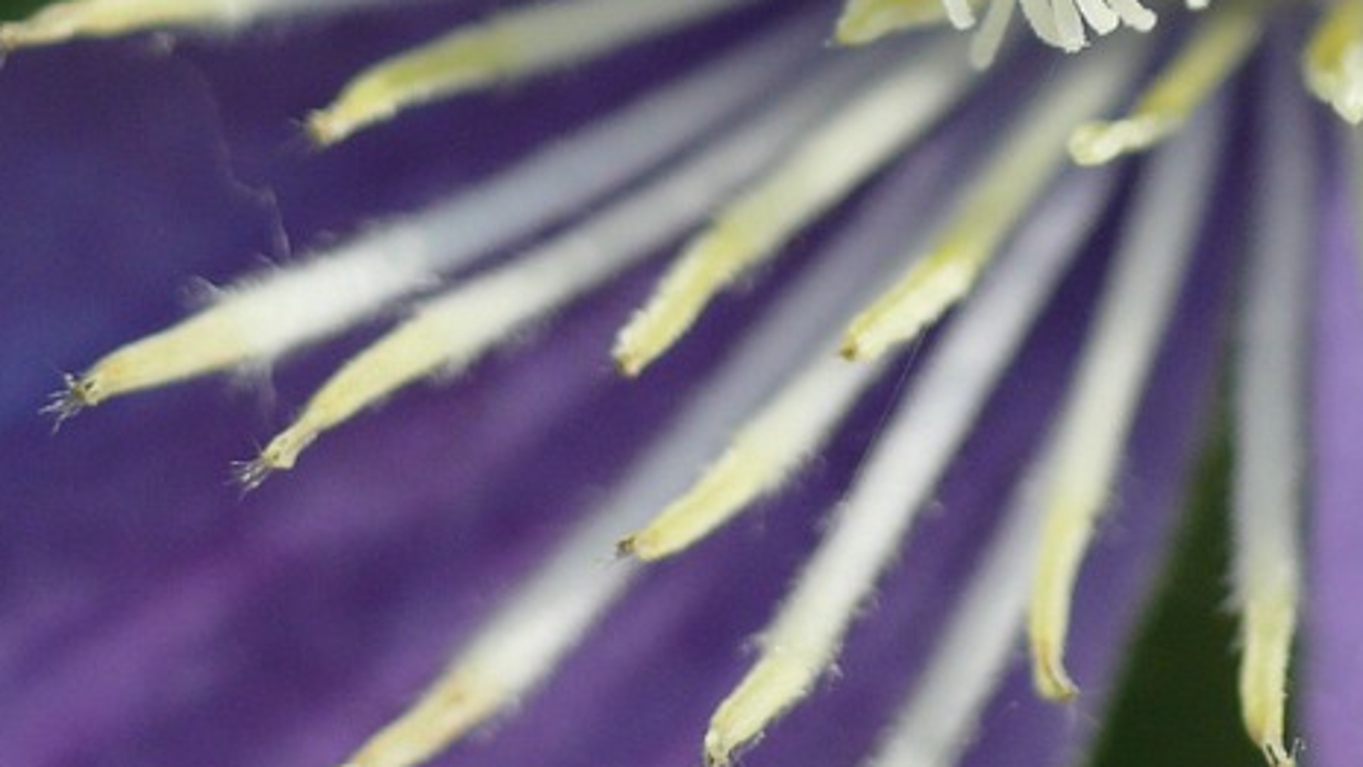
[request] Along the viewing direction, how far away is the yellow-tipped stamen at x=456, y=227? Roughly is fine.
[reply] 0.09 m or so.
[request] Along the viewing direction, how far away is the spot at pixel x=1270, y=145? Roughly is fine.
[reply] 0.09 m or so.
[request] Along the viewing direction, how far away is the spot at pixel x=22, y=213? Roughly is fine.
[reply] 0.09 m or so.
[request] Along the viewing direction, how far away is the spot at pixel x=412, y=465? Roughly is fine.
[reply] 0.09 m or so.
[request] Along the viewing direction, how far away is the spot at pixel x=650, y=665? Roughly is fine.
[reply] 0.09 m or so.
